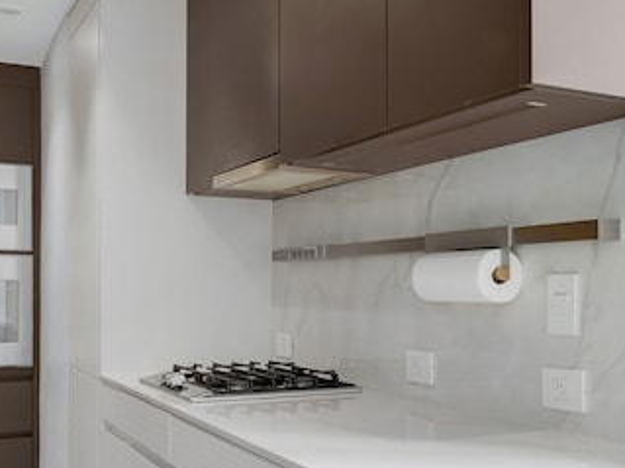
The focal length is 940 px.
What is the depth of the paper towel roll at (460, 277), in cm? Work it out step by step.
Edges: (410, 276), (523, 276)
Real span ≈ 25.0 cm
Apparent span = 523 - 410 = 113 px
Distance = focal length · real span / apparent span = 940 · 25.0 / 113 = 208.0 cm
